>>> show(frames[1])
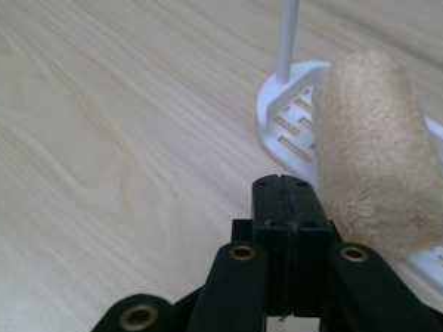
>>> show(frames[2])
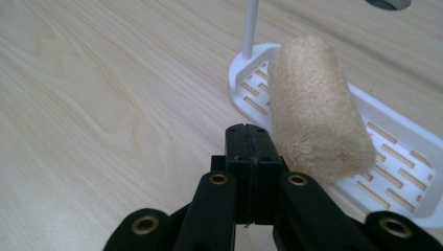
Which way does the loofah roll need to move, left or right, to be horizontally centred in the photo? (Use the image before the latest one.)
left
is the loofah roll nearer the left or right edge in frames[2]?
right
